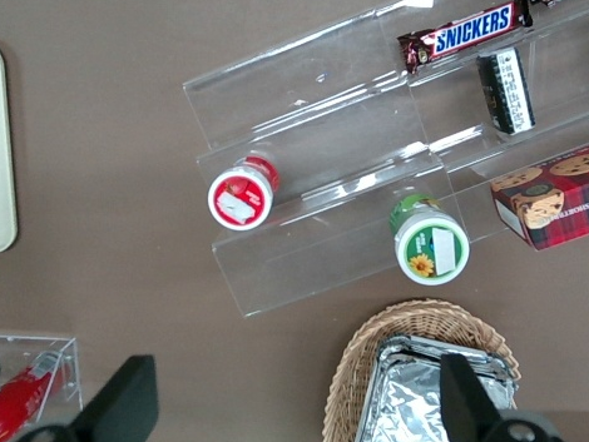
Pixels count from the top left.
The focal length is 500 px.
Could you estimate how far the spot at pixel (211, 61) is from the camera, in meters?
Maybe 0.554 meters.

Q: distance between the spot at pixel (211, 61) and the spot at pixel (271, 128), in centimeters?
9.9 centimeters

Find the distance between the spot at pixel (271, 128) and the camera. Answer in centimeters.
Roughly 56.3 centimeters from the viewpoint.

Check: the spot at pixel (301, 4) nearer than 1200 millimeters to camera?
Yes

